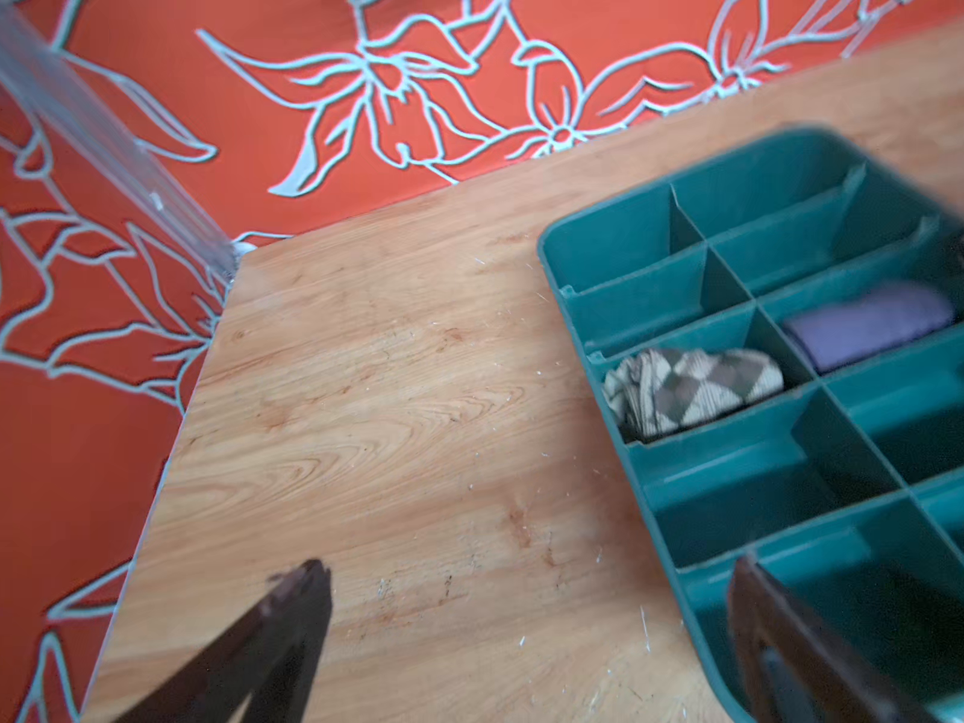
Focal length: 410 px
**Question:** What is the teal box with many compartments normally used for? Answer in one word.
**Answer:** Storage

**Question:** How much does the beige argyle sock @ (686, 387) measure along its longest side?
**Answer:** Roughly 0.103 m.

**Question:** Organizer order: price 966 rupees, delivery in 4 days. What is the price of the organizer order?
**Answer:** The price of the organizer order is 966 rupees.

**Question:** How far from the camera would you say the beige argyle sock @ (686, 387) is?
**Answer:** Roughly 0.248 m.

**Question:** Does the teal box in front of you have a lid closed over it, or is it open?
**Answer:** The teal box is open at the top.

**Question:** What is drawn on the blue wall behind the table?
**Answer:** The wall is red, with flowers.

